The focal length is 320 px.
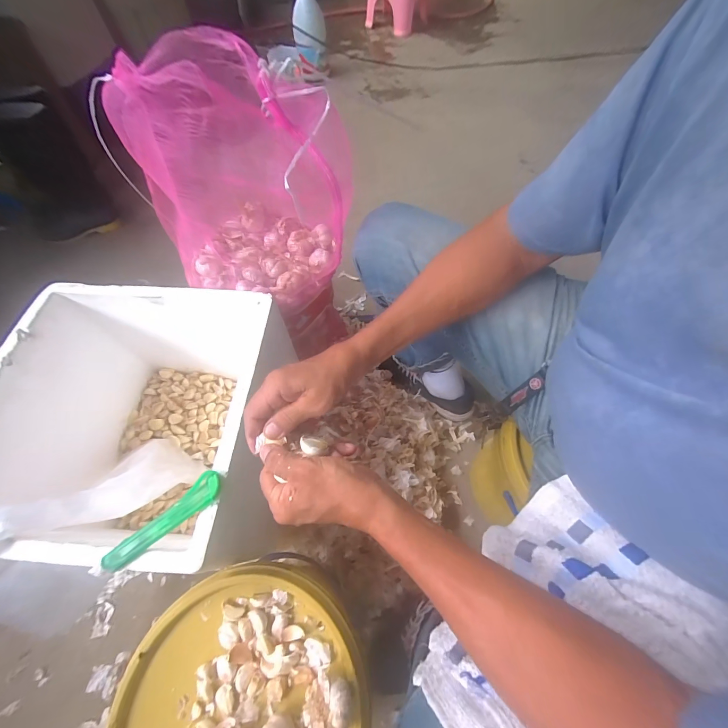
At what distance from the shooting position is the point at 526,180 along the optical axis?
4.231ft

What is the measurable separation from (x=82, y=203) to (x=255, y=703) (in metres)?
1.53

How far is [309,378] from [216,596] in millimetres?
317

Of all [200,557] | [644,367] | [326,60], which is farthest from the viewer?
[326,60]

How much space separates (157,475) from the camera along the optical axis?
55.3 centimetres

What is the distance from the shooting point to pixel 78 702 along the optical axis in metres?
0.58

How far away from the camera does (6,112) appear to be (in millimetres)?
889

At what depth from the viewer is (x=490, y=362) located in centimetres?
44.7

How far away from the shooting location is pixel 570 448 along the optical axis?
308 mm

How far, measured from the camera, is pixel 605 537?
0.30 meters

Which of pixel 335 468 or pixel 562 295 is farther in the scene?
pixel 562 295

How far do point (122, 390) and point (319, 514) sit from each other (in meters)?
0.65

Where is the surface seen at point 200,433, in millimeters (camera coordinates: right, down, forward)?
(-365, 155, 721)

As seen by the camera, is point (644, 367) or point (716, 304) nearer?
point (716, 304)

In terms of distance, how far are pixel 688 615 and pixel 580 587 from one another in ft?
0.24

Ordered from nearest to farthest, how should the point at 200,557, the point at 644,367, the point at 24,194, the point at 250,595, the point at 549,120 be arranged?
1. the point at 644,367
2. the point at 200,557
3. the point at 250,595
4. the point at 24,194
5. the point at 549,120

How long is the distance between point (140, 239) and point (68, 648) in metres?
1.26

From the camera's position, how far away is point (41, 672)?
0.60 m

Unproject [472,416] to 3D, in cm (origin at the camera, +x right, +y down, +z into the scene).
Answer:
(27.0, 13.0, 80.1)

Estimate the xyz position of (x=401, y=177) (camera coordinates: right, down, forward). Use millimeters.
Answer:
(142, -698, 1206)

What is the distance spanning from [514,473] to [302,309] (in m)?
0.47

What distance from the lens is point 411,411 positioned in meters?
0.76

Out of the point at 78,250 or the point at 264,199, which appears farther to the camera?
the point at 78,250
